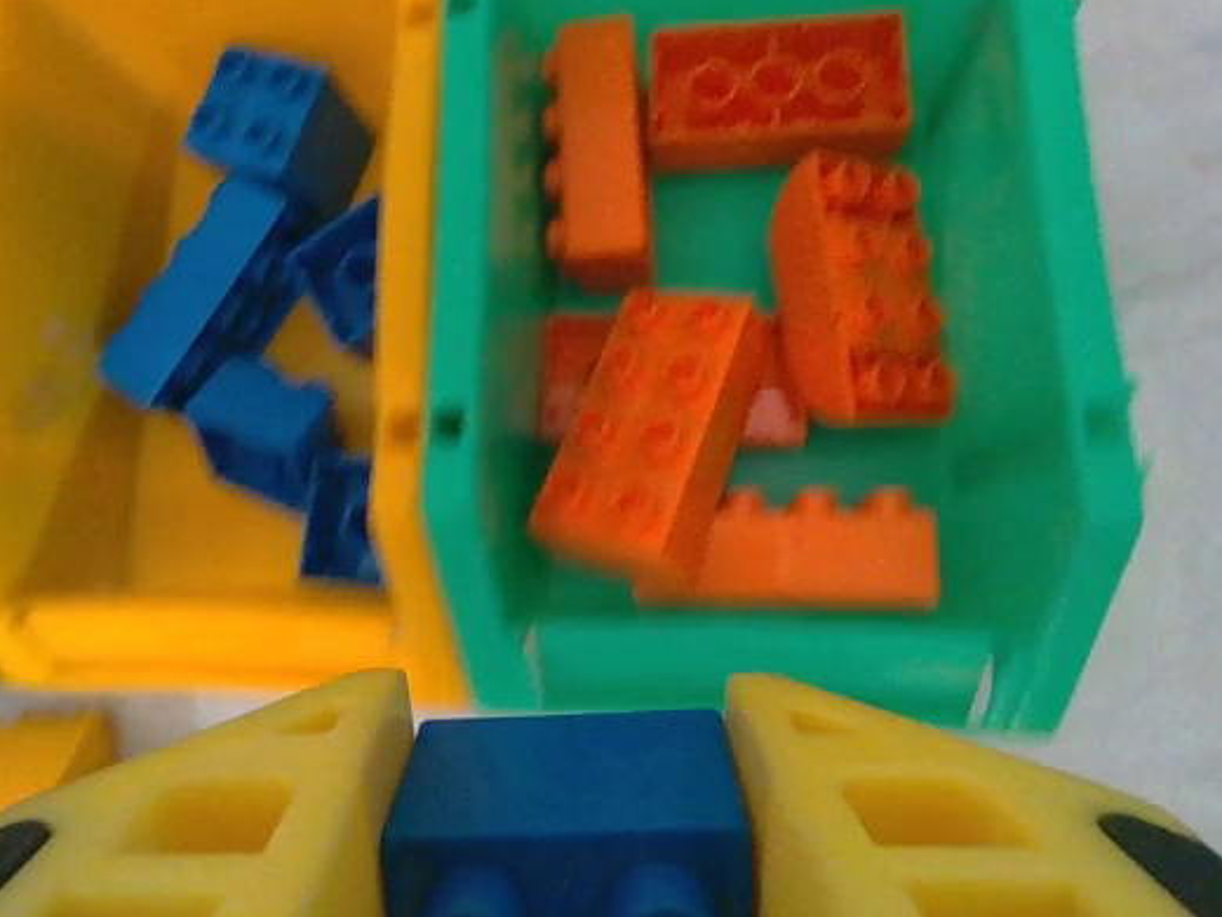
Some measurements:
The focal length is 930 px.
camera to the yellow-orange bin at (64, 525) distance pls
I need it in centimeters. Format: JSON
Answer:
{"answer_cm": 23.5}
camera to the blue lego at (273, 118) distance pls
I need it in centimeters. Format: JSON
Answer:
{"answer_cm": 23.6}
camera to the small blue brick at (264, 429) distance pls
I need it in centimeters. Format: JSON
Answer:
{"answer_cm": 22.4}
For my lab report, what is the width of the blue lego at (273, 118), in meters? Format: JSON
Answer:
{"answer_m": 0.045}
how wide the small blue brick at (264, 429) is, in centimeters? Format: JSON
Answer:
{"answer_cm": 3.4}
